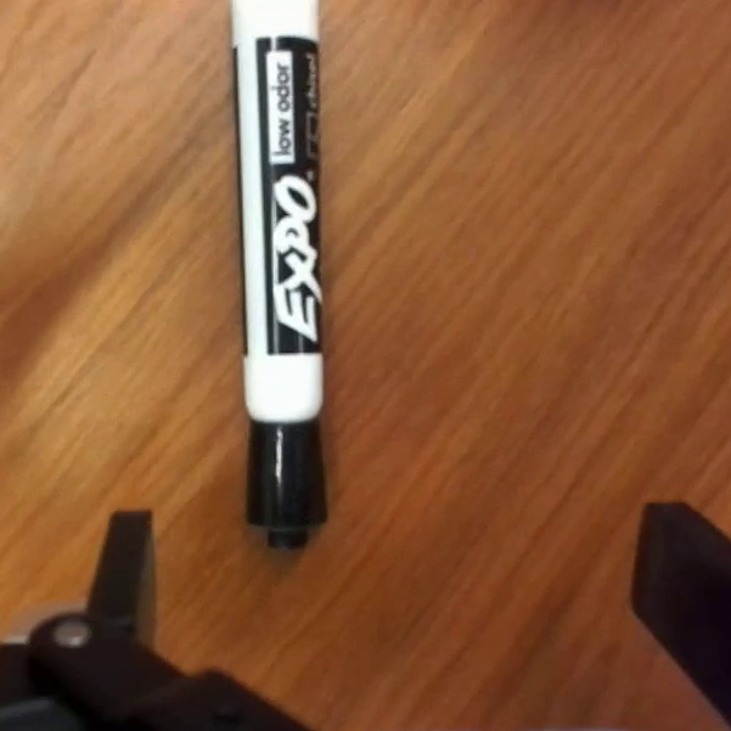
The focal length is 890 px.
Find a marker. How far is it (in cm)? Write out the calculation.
Location: (279, 198)
Endpoints: (244, 272), (319, 270)
Apparent span = sqrt((319 - 244)^2 + (272 - 270)^2) = 75 px
Actual span: about 1.6 cm
Depth = focal length * actual span / apparent span = 890 * 1.6 / 75 = 19.0 cm
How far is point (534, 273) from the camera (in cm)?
19.8
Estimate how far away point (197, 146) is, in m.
0.19
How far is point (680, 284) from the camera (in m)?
0.20
